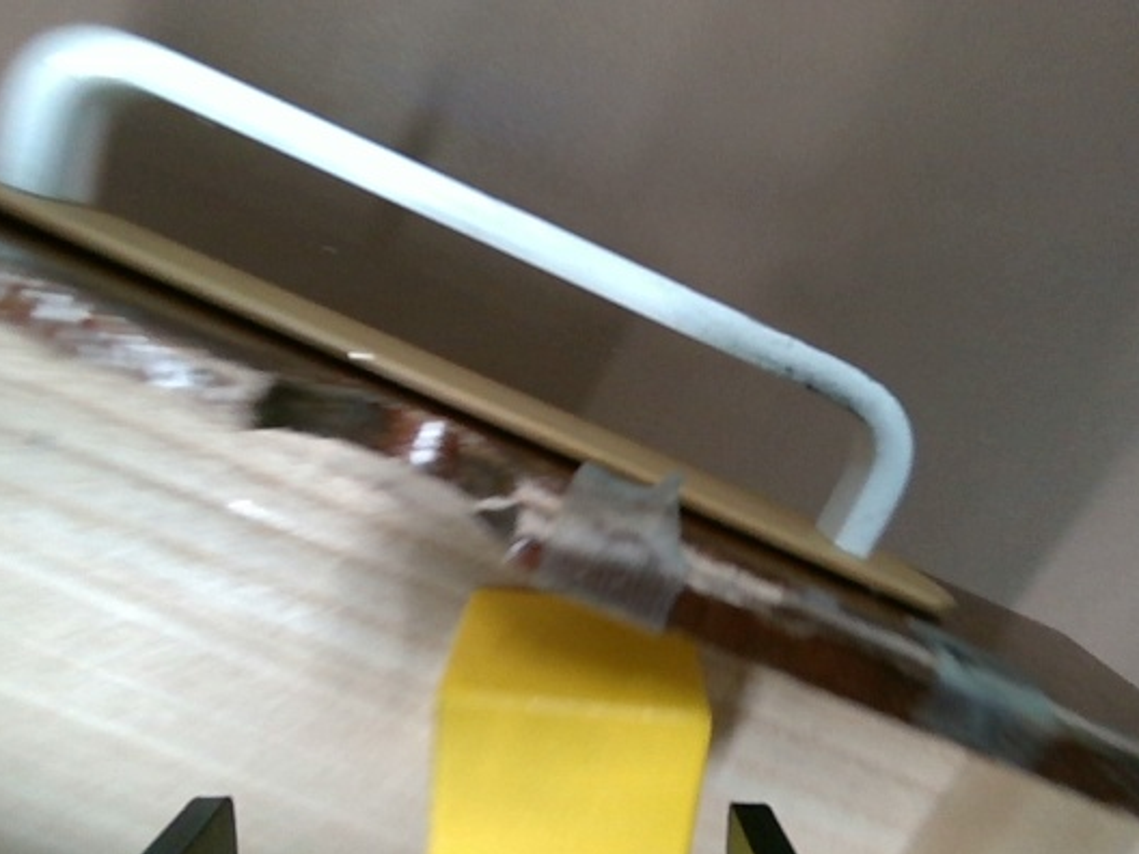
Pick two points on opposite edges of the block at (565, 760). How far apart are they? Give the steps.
Real span ≈ 5.4 cm
Endpoints: (436, 746), (700, 775)
Span in the image = √((700 − 436)² + (775 − 746)²) = 266 px
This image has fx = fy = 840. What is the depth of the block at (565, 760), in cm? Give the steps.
Depth = focal length × real span / span in the image = 840 × 5.4 / 266 = 17.1 cm
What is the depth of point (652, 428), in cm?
29.2
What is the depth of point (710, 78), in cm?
25.2
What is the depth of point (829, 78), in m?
0.250
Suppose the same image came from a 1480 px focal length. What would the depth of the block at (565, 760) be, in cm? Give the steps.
Depth = focal length × real span / span in the image = 1480 × 5.4 / 266 = 30.0 cm
